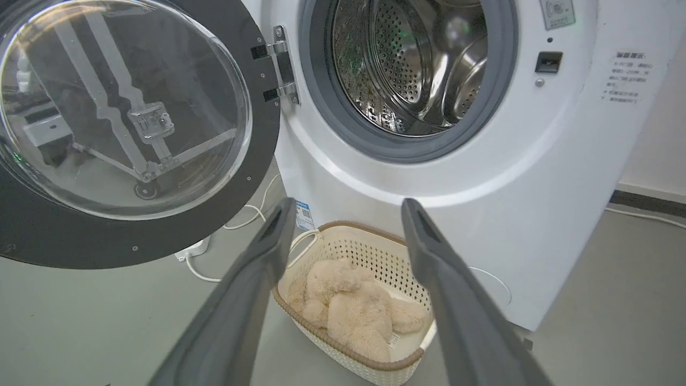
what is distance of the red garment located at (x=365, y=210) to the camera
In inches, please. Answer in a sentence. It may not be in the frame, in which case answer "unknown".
unknown
